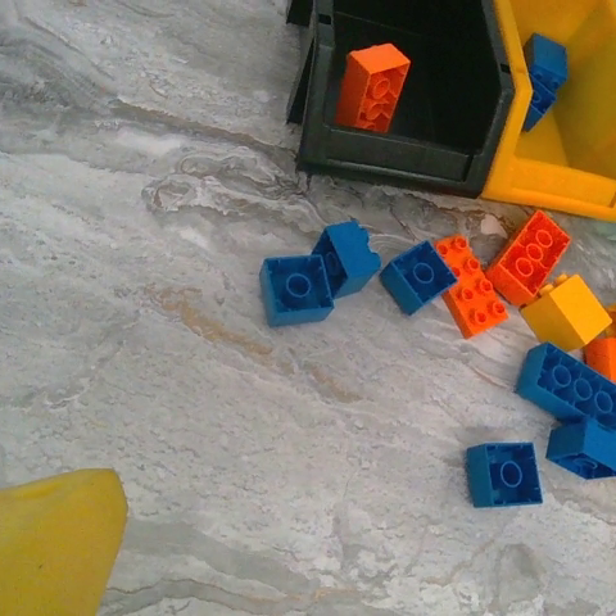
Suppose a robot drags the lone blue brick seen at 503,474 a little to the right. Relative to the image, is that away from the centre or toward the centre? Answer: away from the centre
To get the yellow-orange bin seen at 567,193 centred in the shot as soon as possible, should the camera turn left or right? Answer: right
